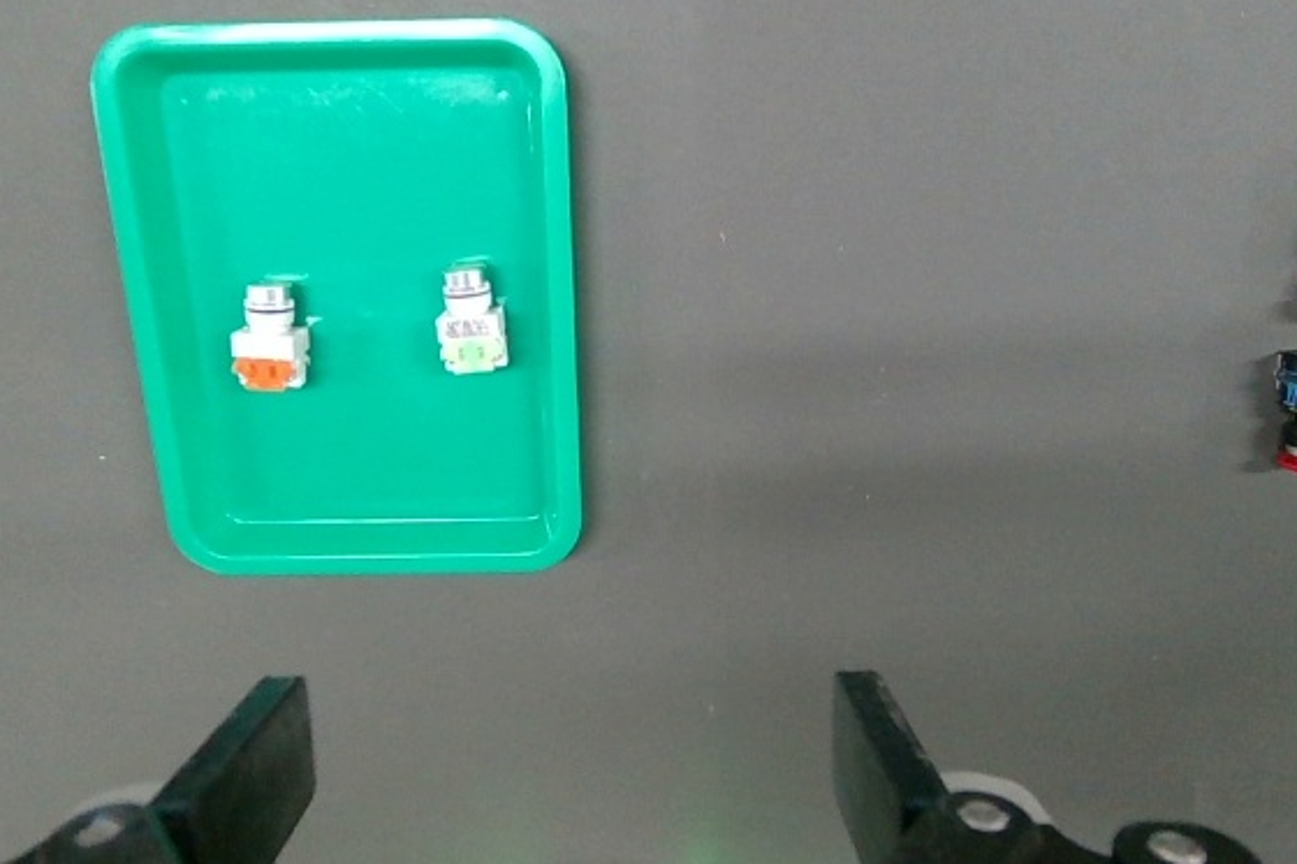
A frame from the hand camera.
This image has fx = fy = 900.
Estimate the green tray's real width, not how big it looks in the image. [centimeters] 26.7 centimetres
